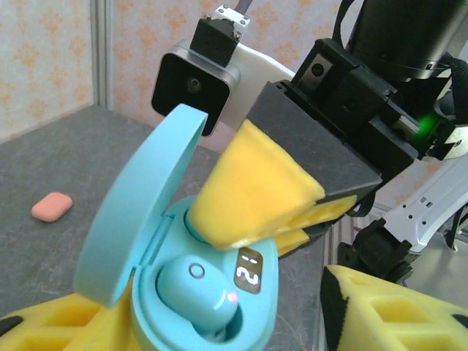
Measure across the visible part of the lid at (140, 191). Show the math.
True size ~ 5.0 cm
Edge pixels: (88, 297), (184, 105)
Size in the image = sqrt((184 - 88)**2 + (297 - 105)**2) = 215 px
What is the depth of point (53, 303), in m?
0.069
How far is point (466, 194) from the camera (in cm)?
37.1
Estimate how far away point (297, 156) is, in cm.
8.9
